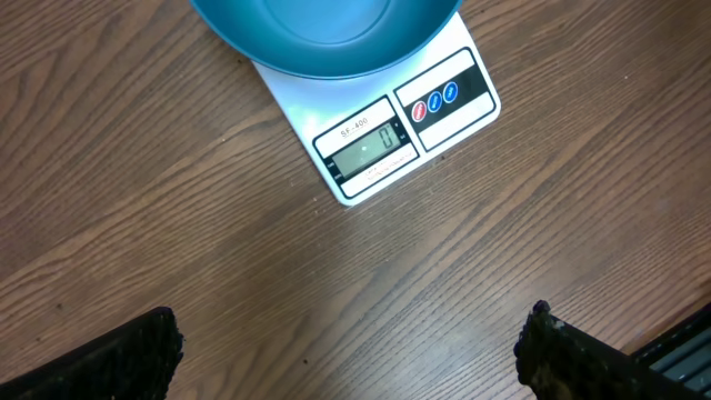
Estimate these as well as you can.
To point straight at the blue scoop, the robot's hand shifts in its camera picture up.
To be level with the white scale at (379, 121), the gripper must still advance 8 in.
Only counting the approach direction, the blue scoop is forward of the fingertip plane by 8 in.
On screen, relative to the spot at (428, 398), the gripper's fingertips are higher.
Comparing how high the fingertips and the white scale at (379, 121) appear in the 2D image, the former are lower.
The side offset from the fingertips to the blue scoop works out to 1 in to the left.
